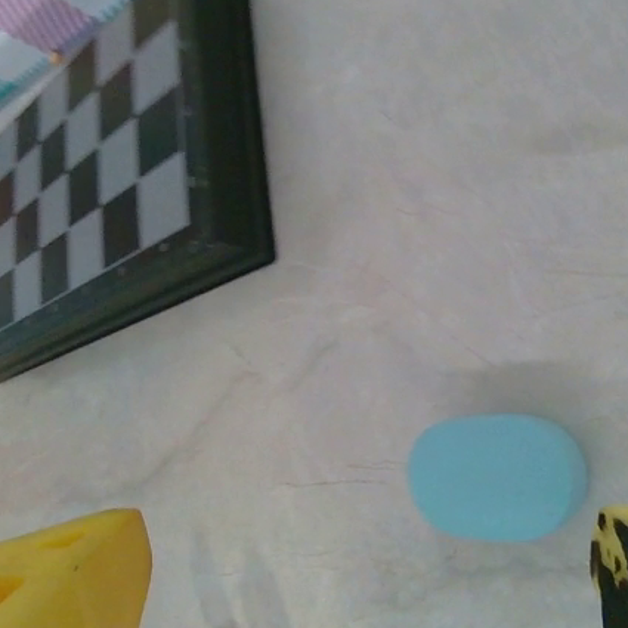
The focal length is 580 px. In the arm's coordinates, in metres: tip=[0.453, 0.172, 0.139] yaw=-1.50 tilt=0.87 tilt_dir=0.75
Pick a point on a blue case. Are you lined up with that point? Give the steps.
Blue case: pixel (497, 476)
Spot straight below the gripper: (575, 483)
Gap right in the picture ~ -0.025 m
Gap up in the picture ~ 0.001 m
Picture right, in the arm's axes = (cos(yaw), sin(yaw)) = (cos(-1.50), sin(-1.50)) = (0.071, -0.997)
Picture up, in the arm's axes = (-sin(yaw), cos(yaw)) = (0.997, 0.071)
Move = gap right * picture right + gap up * picture up = -0.025 * (0.071, -0.997) + 0.001 * (0.997, 0.071) = (-0.001, 0.025) m
New position = tip + move = (0.453, 0.172) + (-0.001, 0.025) = (0.452, 0.197) m
Length of the move = sqrt((-0.001)**2 + 0.025**2) = 0.025 m
Lined up (within 0.02 m)? 0.025 >= 0.02, so no
